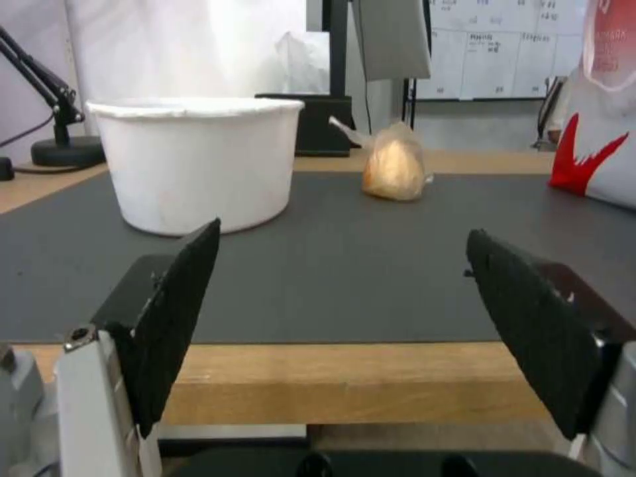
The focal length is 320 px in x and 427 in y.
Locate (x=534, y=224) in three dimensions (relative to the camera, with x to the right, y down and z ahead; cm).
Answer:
(24.4, -1.1, 35.6)

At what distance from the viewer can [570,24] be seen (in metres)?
2.574

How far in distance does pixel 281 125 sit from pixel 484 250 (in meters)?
0.245

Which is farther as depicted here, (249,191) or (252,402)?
(249,191)

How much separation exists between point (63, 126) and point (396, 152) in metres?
0.611

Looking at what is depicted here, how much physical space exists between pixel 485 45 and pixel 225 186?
294.1 centimetres

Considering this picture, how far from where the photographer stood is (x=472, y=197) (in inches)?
17.39

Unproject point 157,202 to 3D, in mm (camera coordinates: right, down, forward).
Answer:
(-149, -25, 297)

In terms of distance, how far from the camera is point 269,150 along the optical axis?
0.320 m

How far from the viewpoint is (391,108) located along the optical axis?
2783 mm

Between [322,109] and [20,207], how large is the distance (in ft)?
1.600

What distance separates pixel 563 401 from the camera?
82 millimetres

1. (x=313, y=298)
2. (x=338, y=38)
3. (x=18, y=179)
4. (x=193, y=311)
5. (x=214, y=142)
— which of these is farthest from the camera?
(x=338, y=38)

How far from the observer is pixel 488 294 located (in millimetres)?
115

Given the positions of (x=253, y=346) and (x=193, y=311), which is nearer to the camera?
(x=193, y=311)

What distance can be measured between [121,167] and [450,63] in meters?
2.831

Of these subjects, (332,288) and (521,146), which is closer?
(332,288)

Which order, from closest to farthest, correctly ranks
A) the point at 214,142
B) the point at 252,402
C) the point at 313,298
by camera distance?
the point at 252,402
the point at 313,298
the point at 214,142

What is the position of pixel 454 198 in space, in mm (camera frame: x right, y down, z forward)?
(189, -41, 441)

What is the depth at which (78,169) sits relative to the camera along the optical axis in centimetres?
54.7

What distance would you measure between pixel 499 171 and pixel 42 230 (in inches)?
26.31

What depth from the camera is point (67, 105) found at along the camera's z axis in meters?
0.590

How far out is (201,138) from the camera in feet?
0.907
